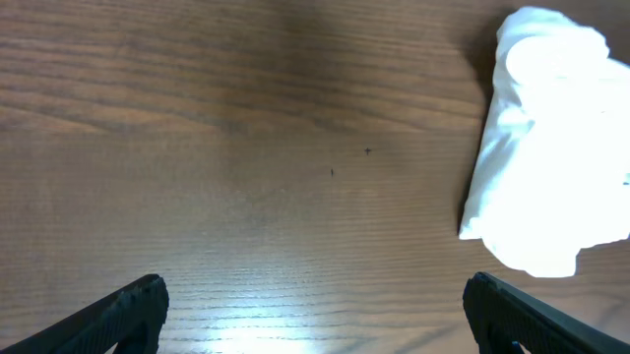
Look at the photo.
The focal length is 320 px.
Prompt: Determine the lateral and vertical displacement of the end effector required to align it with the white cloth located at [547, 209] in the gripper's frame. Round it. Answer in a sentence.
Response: The alignment correction needed for the white cloth located at [547, 209] in the end effector's frame is 8 inches right and 3 inches down.

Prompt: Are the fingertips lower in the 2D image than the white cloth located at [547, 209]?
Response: Yes.

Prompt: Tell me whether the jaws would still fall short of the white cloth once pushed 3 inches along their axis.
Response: Yes

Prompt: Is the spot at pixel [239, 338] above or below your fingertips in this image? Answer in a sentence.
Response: The spot at pixel [239, 338] appears below the fingertips in the image.

